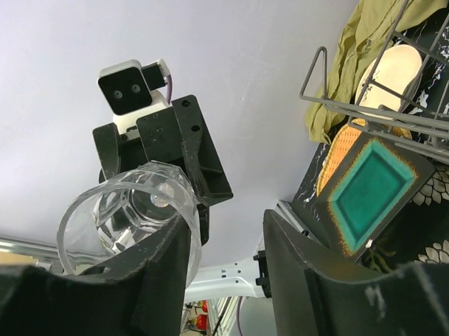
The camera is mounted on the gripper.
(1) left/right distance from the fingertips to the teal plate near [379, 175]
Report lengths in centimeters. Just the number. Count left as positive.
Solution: -25.2
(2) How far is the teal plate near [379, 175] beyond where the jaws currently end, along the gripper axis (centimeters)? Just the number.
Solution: 22.7
